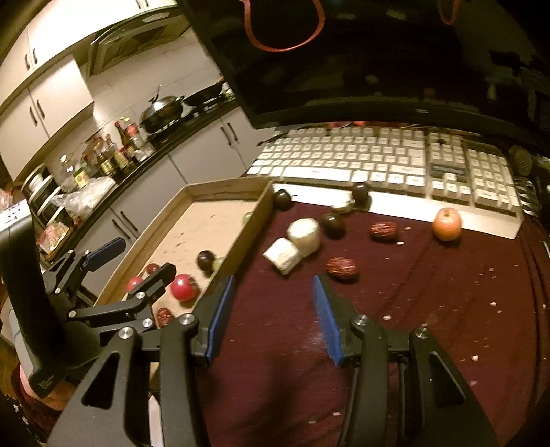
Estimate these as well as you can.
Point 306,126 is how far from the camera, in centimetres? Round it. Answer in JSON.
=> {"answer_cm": 38}
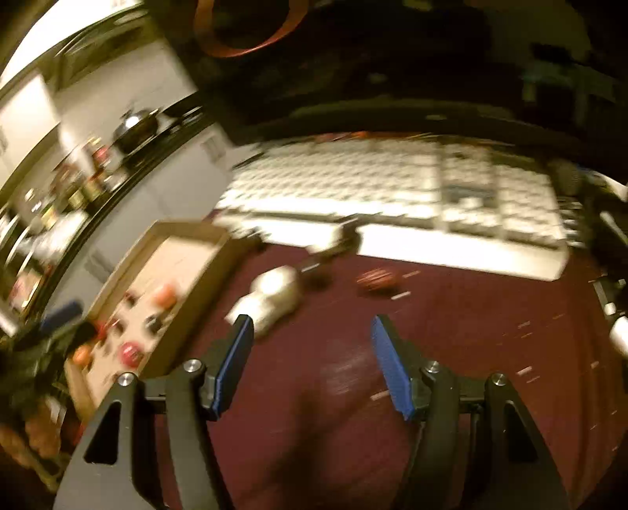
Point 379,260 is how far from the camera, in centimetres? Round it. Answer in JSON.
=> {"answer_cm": 21}
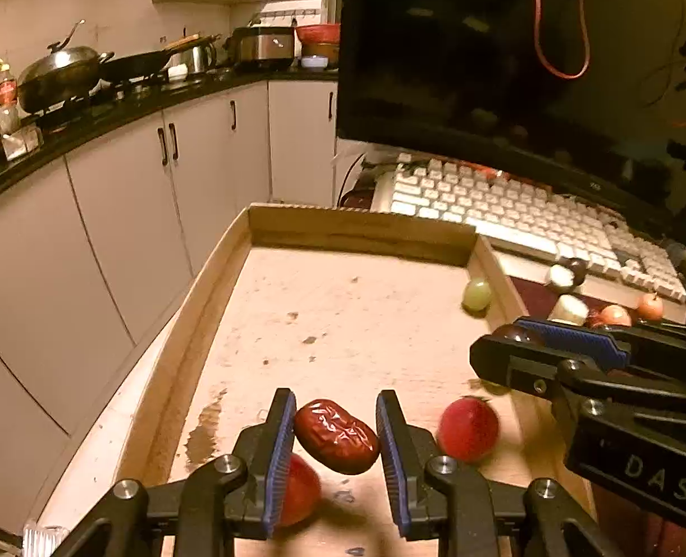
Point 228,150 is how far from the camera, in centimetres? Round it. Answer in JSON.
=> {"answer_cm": 129}
